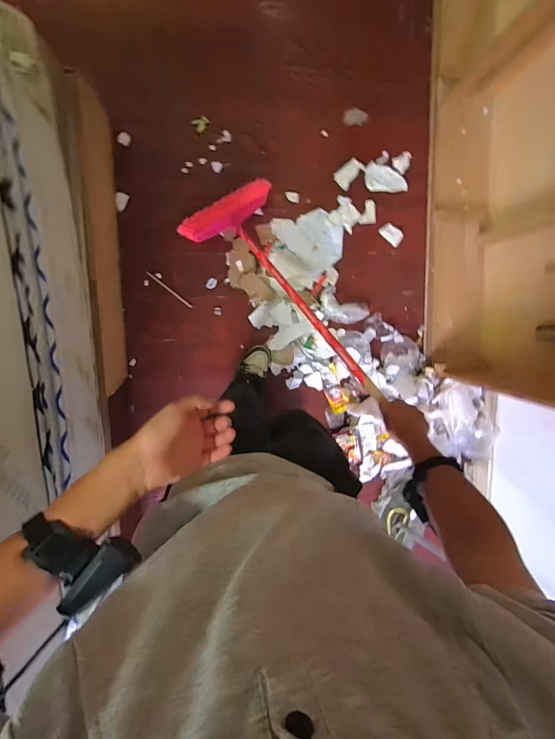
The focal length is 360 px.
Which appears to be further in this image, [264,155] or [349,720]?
[264,155]

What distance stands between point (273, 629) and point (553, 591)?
4.862 ft

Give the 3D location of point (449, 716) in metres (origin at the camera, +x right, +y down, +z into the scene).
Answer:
(0.084, 0.168, 0.172)

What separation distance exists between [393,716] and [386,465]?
1.329 m

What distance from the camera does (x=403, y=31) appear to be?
4.123 feet

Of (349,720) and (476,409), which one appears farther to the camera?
(476,409)

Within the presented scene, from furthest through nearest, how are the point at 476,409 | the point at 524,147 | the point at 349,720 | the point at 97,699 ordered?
the point at 476,409 > the point at 524,147 > the point at 97,699 > the point at 349,720

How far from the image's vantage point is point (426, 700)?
0.178 meters

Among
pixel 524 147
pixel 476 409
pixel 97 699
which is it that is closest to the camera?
pixel 97 699

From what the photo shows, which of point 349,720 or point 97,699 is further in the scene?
point 97,699

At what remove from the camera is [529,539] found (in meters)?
1.283

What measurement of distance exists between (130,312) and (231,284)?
0.363m

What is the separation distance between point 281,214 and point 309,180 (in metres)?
0.149

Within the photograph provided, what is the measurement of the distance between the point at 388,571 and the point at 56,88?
3.861ft

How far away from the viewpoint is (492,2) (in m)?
1.193

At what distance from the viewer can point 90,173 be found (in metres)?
1.032

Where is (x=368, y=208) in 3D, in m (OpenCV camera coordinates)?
(0.331, -0.587, 1.319)

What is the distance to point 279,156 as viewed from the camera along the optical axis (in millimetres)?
1237

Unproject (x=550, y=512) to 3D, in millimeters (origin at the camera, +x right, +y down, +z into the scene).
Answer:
(918, 481, 1195)

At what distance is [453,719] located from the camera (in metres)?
0.171

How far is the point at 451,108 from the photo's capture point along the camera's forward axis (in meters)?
1.193

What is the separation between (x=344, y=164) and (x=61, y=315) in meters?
1.043

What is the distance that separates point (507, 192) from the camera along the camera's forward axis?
1231 millimetres
